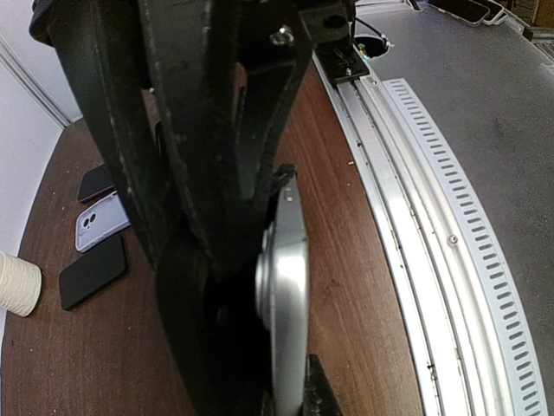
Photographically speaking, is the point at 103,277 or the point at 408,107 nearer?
the point at 103,277

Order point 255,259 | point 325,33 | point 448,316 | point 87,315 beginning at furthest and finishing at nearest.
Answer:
1. point 87,315
2. point 448,316
3. point 325,33
4. point 255,259

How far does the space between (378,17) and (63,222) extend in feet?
2.57

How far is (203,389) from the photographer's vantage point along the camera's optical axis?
6.2 cm

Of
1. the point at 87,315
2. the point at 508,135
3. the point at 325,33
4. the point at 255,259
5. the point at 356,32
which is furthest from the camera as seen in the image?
the point at 356,32

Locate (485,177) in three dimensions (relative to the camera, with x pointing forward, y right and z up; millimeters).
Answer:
(296, 244, 49)

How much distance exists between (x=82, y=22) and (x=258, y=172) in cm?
5.5

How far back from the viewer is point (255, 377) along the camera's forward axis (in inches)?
2.71

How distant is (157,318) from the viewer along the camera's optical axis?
0.31 m

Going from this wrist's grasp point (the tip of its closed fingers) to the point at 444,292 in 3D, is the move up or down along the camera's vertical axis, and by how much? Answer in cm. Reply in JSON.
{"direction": "down", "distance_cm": 2.1}

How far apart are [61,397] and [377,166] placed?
54.9 centimetres

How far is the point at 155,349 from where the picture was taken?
0.29 metres

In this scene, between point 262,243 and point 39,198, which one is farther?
point 39,198

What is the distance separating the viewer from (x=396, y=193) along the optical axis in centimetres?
31.8

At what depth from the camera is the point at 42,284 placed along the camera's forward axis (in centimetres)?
38.9

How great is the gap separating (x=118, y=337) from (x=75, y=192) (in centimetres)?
33.1

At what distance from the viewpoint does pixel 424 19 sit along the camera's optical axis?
493 mm

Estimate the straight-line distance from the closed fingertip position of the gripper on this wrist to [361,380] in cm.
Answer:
18.6

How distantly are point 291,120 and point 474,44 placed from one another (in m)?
0.41

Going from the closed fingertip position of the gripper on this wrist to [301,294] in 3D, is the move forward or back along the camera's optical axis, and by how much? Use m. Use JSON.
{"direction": "back", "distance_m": 0.038}

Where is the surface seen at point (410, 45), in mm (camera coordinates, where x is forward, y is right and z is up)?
(450, 238, 324)

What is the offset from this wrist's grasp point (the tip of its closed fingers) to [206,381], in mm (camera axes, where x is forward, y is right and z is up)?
(-33, -20, 14)

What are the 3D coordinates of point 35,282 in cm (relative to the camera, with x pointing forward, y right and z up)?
(37.2, -43.7, -11.5)

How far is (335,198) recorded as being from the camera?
0.34 meters

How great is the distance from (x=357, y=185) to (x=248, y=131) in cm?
27.9

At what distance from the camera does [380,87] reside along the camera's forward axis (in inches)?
16.07

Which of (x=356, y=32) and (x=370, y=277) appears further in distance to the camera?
(x=356, y=32)
